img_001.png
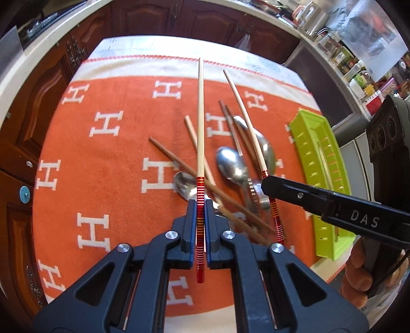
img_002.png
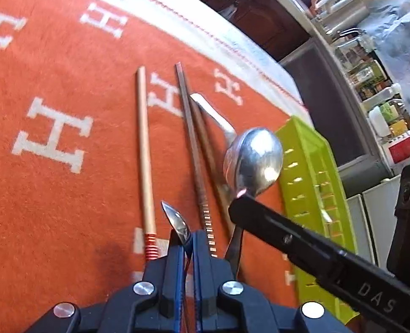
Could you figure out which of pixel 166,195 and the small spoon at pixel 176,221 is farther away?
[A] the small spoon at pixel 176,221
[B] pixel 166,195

[B]

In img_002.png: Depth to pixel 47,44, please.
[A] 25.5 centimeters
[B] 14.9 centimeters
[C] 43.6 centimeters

[B]

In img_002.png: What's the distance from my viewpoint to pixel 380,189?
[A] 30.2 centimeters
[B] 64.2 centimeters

[B]

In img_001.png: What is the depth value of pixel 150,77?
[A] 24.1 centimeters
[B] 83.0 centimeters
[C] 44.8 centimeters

[A]

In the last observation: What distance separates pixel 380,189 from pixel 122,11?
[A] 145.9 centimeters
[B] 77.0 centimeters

[B]

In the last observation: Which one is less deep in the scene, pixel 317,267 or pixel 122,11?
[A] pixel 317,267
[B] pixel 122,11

[A]

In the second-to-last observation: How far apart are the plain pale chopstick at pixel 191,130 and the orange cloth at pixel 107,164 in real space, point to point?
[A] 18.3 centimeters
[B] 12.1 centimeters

[B]

